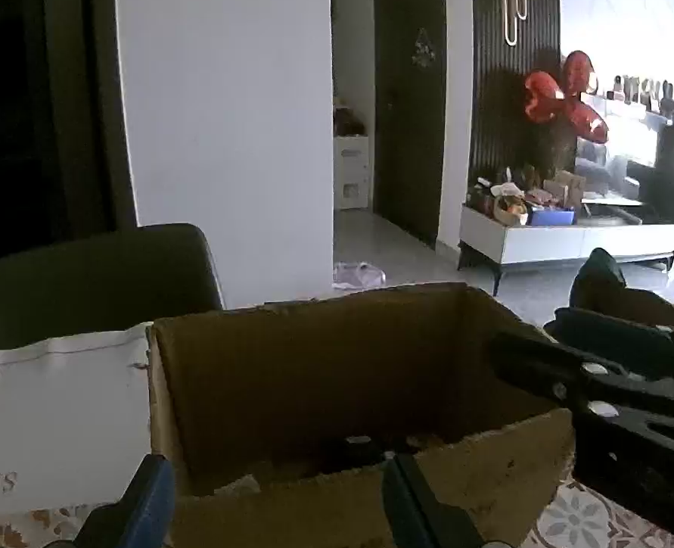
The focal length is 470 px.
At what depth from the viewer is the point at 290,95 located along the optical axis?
4.162 feet

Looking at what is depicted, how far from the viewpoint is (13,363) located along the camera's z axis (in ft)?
1.547

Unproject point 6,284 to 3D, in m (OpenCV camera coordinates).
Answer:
(-0.444, -0.001, 0.516)

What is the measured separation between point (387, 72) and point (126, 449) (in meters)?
3.320

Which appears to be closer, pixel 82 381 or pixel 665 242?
pixel 82 381

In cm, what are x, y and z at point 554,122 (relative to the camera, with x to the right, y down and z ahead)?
(126.1, -90.3, 238.2)

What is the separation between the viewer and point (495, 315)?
1.029ft

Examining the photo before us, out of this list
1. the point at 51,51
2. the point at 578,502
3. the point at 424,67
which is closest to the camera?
the point at 578,502

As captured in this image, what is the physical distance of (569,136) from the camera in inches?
94.96

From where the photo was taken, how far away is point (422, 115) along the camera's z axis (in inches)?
113.17

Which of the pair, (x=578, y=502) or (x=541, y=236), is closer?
(x=578, y=502)

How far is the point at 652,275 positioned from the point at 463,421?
338.7cm

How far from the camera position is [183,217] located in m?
1.279

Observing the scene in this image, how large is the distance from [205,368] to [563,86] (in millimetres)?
2832

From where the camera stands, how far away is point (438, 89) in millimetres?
2670

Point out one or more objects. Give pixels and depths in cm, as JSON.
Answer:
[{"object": "white low cabinet", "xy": [564, 244], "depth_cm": 239.0}, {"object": "slatted wall panel", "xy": [511, 21], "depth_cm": 214.8}, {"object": "dark door", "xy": [409, 89], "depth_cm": 297.8}, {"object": "broad white pillar", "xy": [224, 59], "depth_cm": 115.6}]

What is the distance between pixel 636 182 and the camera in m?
2.939

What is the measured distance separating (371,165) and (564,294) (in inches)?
71.23
